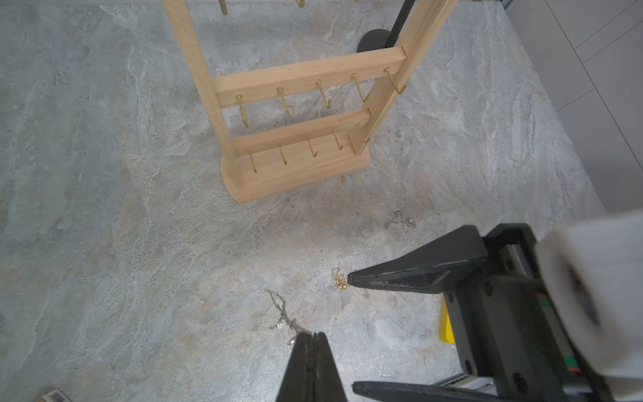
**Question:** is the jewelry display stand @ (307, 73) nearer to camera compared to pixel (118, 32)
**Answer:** Yes

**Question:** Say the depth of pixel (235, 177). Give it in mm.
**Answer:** Roughly 317 millimeters from the viewpoint.

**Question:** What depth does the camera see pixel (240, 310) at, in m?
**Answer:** Close to 0.31 meters.

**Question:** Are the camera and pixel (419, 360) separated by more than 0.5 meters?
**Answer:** No

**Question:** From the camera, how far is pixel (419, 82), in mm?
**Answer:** Estimated at 493 millimeters.

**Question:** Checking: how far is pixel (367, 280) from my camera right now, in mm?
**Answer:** About 147 millimeters from the camera.

